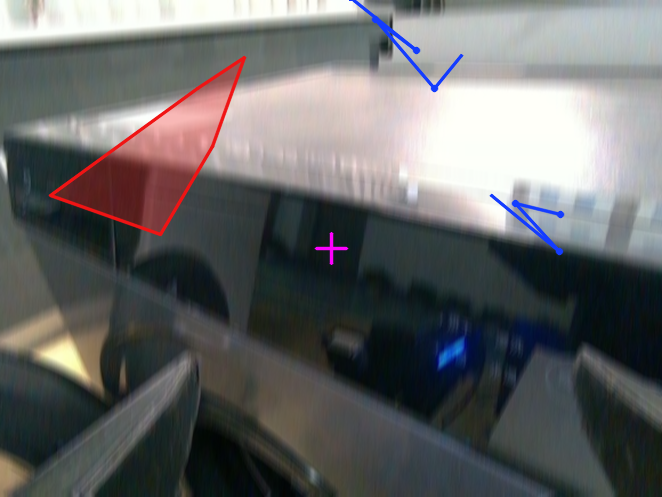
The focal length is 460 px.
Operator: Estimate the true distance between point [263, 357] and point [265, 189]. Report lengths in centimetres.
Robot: 11.0 cm
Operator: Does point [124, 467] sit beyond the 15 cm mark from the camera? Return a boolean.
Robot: false
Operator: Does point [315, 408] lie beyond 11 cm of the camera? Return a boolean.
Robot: true
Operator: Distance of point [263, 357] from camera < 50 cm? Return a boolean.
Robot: true
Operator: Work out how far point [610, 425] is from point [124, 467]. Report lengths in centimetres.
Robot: 8.5 cm
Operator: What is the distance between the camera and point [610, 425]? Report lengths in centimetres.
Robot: 8.1 cm
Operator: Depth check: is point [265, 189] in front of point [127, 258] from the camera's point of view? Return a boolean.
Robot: true
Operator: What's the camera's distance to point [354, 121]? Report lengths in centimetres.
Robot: 37.1 cm
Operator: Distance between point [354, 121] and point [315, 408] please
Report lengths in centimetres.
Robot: 22.5 cm
